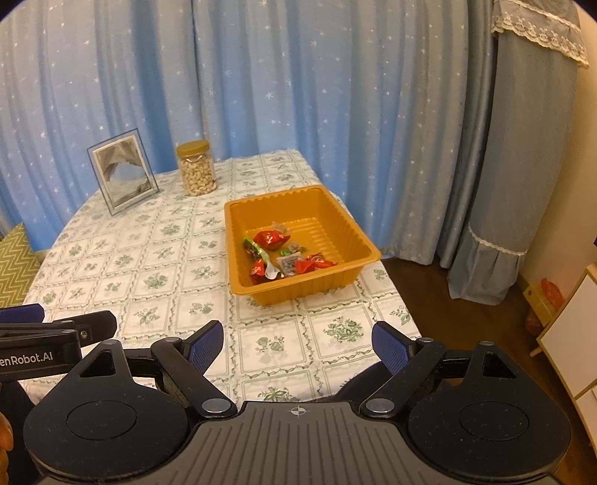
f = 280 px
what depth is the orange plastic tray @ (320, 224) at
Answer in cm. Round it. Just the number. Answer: 57
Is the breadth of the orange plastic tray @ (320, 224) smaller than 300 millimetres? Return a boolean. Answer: True
